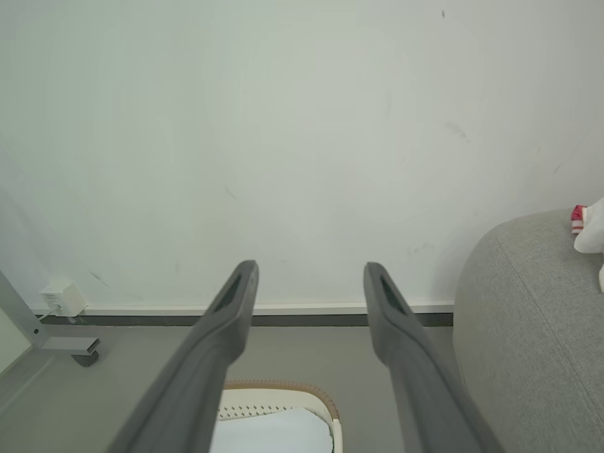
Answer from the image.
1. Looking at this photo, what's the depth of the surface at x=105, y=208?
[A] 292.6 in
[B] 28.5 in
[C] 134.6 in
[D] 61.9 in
B
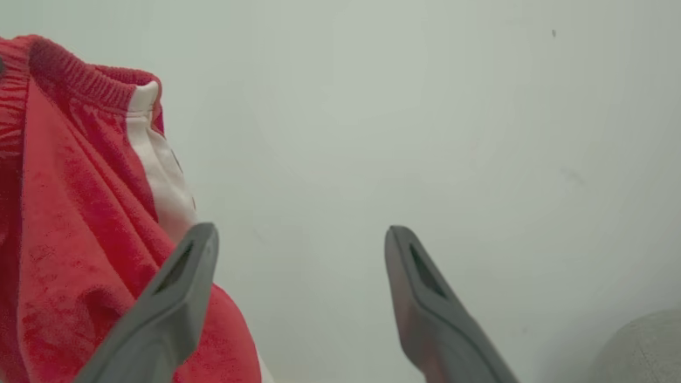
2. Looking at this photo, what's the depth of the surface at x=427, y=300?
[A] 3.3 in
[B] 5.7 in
A
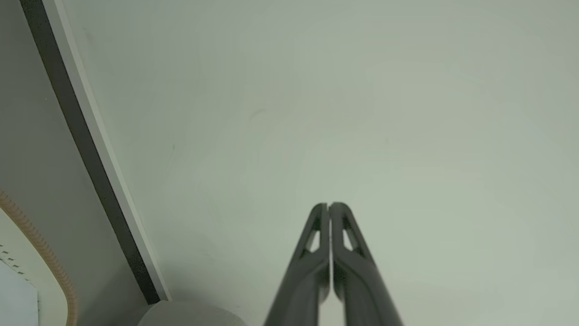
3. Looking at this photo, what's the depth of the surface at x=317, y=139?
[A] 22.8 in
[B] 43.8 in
A
